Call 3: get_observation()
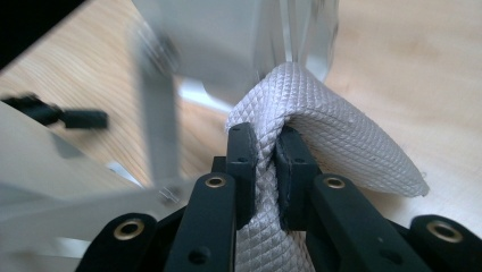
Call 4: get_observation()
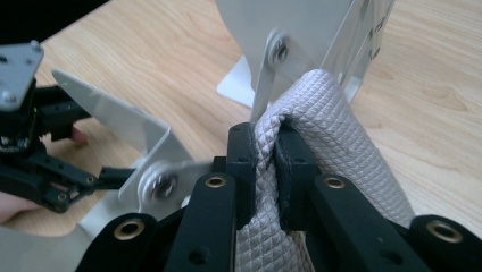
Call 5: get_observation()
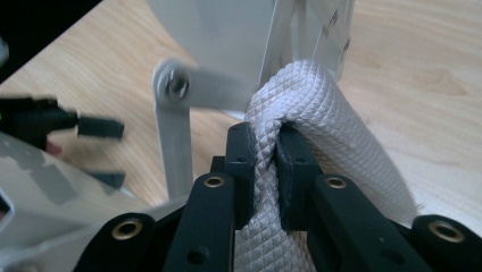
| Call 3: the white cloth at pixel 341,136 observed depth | 102 mm |
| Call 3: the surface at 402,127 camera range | 189 mm |
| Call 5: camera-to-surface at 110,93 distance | 303 mm |
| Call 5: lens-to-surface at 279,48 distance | 129 mm |
